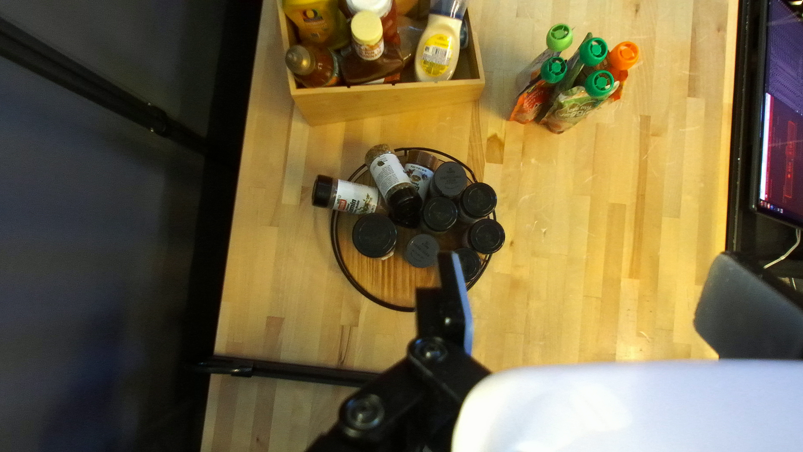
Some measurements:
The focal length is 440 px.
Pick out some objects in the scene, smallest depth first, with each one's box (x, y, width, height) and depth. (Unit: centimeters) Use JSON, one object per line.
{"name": "spice jar", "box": [352, 213, 45, 47], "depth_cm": 53.1}
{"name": "spice jar", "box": [404, 234, 36, 34], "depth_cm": 54.6}
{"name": "spice jar", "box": [463, 218, 42, 36], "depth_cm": 54.7}
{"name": "spice jar", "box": [421, 197, 37, 37], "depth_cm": 54.9}
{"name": "spice jar", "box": [430, 162, 38, 36], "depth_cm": 54.9}
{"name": "spice jar", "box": [458, 182, 39, 41], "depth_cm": 55.1}
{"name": "spice jar", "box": [365, 144, 58, 84], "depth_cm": 56.6}
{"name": "spice jar", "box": [312, 175, 67, 40], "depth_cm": 59.2}
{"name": "wooden box", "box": [277, 0, 208, 126], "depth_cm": 62.2}
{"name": "spice jar", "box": [404, 149, 34, 50], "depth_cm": 62.7}
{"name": "mayonnaise bottle", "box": [414, 0, 54, 82], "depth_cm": 63.4}
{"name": "round wooden tray", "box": [330, 147, 161, 165], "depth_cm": 66.3}
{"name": "computer monitor", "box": [752, 0, 51, 227], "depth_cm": 69.8}

